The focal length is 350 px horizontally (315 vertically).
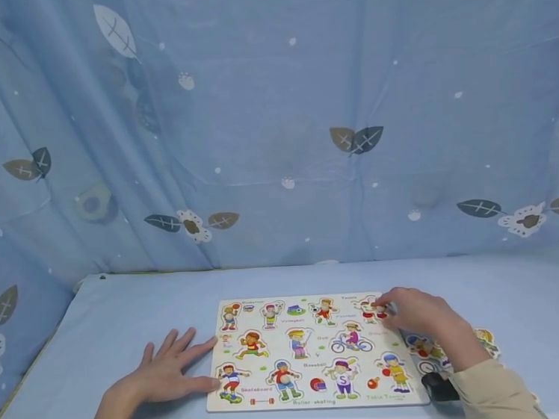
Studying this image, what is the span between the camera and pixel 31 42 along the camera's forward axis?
1.612 ft

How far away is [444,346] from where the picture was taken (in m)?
0.442

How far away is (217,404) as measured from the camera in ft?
1.523

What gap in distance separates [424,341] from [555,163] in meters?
0.382

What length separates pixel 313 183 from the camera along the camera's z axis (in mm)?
616

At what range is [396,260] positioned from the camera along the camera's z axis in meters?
0.757

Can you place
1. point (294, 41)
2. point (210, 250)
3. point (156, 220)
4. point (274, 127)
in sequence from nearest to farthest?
point (294, 41) → point (274, 127) → point (156, 220) → point (210, 250)

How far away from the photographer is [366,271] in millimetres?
798

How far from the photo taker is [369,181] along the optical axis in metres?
0.624

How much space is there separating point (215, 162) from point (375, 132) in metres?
0.257

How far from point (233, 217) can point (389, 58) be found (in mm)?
369

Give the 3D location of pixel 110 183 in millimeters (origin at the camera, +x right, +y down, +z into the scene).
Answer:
(-303, -53, 614)

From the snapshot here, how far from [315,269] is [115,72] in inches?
22.91

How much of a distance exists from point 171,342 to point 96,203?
1.071 ft

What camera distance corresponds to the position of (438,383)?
441 millimetres

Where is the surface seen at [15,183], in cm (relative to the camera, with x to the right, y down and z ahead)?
(-42.7, -4.7, 54.0)

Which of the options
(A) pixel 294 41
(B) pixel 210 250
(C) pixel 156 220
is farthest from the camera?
(B) pixel 210 250

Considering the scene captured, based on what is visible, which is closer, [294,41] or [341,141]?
[294,41]

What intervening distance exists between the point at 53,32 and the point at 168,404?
598 mm

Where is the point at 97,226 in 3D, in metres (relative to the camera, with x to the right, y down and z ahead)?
(-0.358, 0.036, 0.664)

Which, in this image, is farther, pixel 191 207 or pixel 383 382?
pixel 191 207

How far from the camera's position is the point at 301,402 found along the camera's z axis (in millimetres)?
468

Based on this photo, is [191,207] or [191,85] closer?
[191,85]
